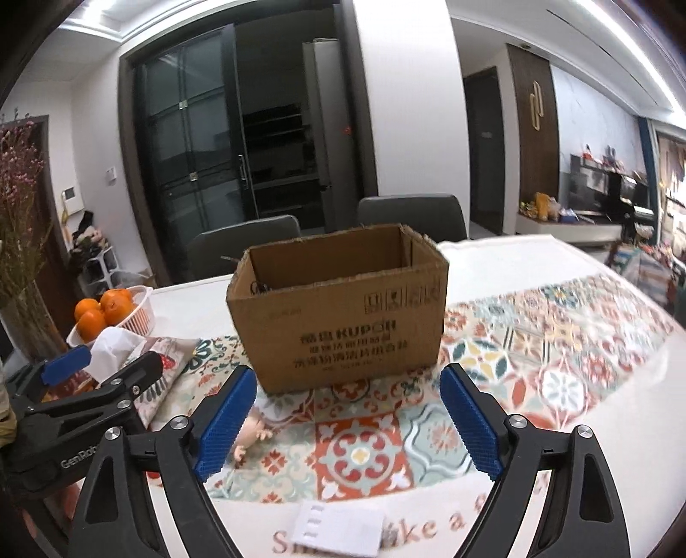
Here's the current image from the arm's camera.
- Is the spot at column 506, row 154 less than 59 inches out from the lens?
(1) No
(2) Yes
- 1
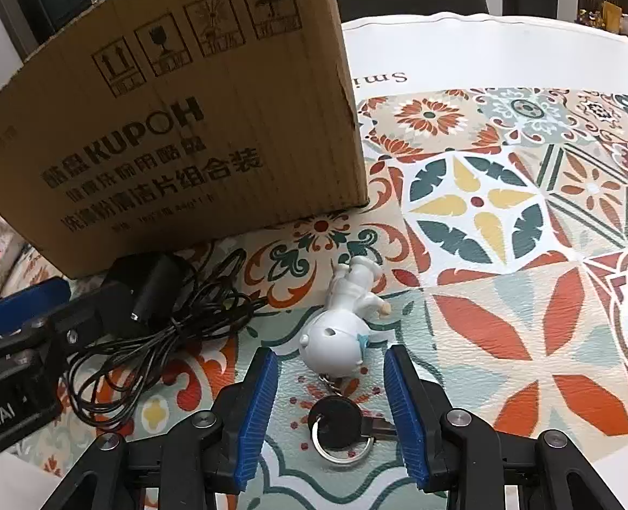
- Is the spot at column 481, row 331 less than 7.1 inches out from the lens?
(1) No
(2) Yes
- 2
